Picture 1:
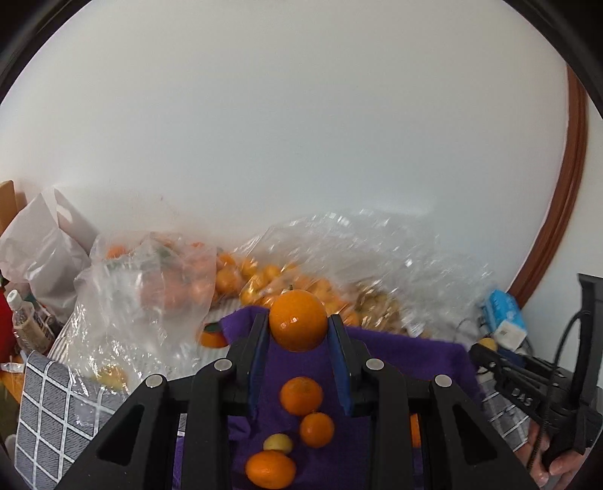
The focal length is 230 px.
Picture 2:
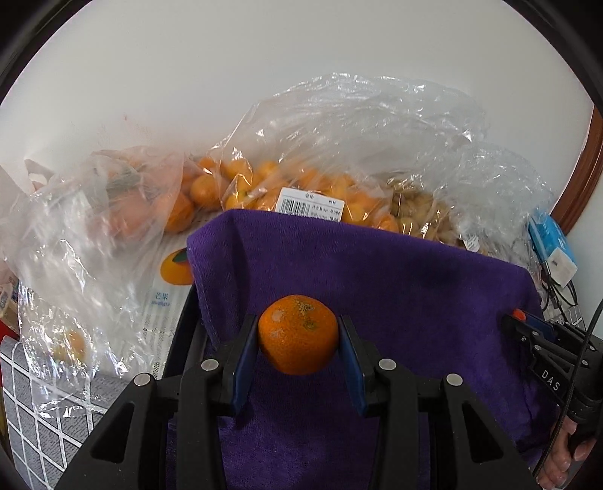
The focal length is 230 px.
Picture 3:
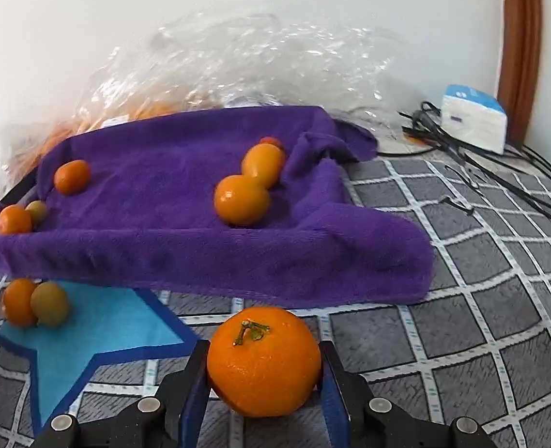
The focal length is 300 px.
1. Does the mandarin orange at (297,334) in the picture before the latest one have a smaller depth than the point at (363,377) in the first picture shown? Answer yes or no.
No.
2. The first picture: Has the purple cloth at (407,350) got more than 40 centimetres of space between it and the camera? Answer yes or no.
No.
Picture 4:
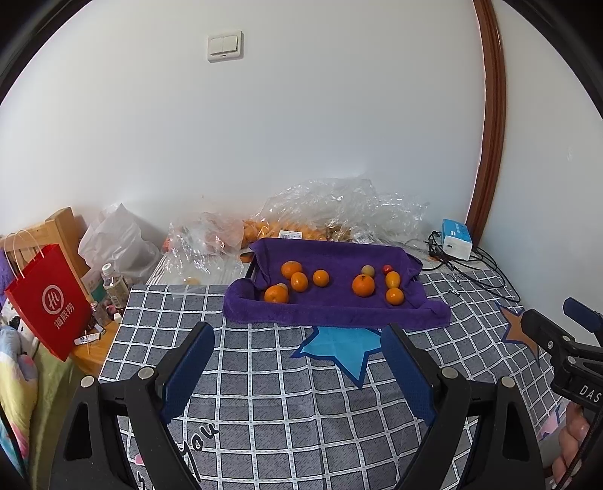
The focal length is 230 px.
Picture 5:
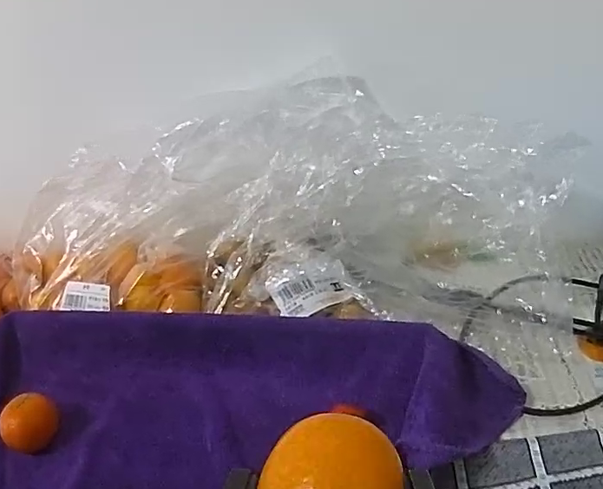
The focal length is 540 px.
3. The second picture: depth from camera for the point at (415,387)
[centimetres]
5.9 centimetres.
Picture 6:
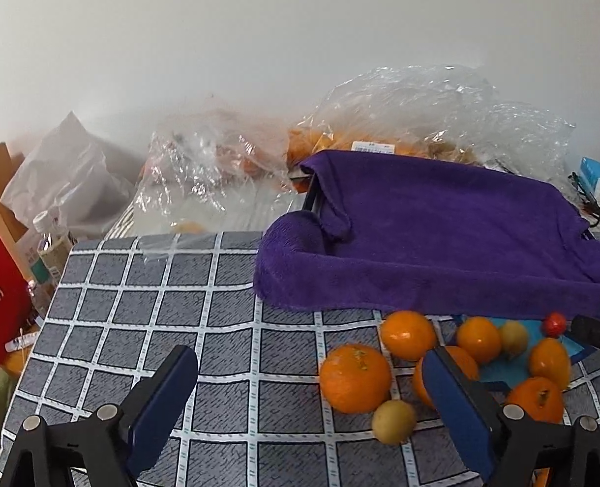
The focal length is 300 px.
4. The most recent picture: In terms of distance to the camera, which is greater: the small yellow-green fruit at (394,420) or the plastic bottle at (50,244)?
The plastic bottle.
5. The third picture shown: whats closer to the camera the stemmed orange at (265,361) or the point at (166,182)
The stemmed orange at (265,361).
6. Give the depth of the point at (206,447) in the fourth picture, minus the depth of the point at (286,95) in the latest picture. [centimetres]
-25.0 centimetres.
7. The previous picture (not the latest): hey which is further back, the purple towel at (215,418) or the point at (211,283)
The point at (211,283).
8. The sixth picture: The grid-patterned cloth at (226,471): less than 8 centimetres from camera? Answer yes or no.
No.
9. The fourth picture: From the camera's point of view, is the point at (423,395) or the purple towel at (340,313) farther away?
The purple towel at (340,313).
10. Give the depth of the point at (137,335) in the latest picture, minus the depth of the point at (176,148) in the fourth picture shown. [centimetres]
-31.4 centimetres.
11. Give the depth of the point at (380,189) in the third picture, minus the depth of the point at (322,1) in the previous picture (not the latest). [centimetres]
-16.2 centimetres.
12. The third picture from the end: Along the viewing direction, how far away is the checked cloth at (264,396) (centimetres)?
26.0 centimetres.
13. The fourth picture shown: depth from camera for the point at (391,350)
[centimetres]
9.7 centimetres.
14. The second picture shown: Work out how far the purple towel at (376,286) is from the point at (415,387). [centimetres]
12.0 centimetres.
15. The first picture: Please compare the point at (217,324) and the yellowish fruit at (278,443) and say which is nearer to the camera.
The yellowish fruit at (278,443).
